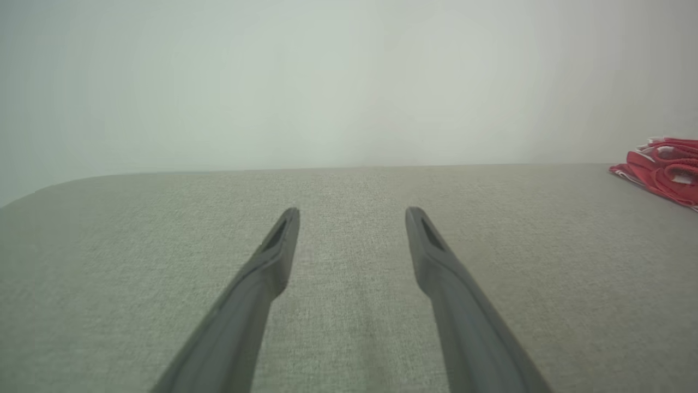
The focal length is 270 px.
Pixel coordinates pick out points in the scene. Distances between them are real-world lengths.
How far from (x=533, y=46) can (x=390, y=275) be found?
0.56 m

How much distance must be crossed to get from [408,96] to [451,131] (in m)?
0.12

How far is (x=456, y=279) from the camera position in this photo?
72 millimetres

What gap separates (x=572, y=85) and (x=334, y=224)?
627 millimetres

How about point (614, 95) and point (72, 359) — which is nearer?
point (72, 359)

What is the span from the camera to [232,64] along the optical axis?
43.5 cm

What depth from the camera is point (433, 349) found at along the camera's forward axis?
15.4 centimetres

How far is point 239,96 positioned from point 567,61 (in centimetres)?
64.7

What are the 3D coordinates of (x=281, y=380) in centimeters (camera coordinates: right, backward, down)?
(-3.6, -13.7, 9.2)

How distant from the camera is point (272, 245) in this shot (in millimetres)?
90

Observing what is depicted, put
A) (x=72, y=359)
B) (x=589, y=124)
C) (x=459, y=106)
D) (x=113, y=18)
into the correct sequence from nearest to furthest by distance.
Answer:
(x=72, y=359)
(x=113, y=18)
(x=459, y=106)
(x=589, y=124)

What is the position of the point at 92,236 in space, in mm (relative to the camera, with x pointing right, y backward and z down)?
(-232, -226, 26)

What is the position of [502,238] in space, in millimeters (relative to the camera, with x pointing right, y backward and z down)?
(142, -241, 29)

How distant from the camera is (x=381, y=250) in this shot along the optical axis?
0.714 ft

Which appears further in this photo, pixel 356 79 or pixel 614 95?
pixel 614 95

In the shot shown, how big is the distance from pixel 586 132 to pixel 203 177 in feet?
2.61

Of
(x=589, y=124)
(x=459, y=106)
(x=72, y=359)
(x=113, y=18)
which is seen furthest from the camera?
(x=589, y=124)

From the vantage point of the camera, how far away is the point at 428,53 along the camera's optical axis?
471 millimetres

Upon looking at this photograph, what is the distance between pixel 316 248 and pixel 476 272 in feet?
0.42

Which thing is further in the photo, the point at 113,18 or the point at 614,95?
the point at 614,95

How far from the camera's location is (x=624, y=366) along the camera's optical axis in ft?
0.49

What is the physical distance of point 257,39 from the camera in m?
0.42

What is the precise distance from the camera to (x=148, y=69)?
16.41 inches
